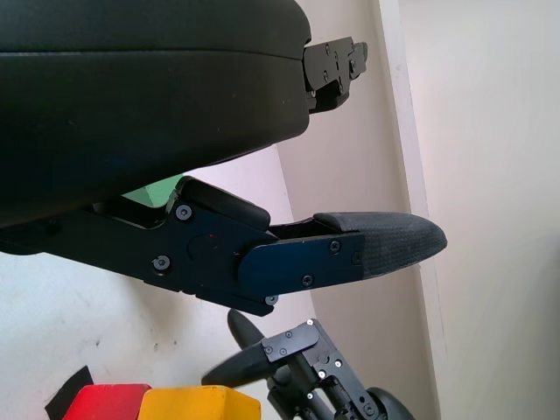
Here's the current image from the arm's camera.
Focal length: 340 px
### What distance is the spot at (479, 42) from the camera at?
0.529 m from the camera.

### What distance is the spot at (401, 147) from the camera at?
0.542 m from the camera.

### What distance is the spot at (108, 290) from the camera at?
0.228 m from the camera.

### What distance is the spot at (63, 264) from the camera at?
0.200 m from the camera.

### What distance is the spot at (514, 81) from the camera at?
0.530 m from the camera.

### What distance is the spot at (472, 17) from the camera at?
0.523 m from the camera.

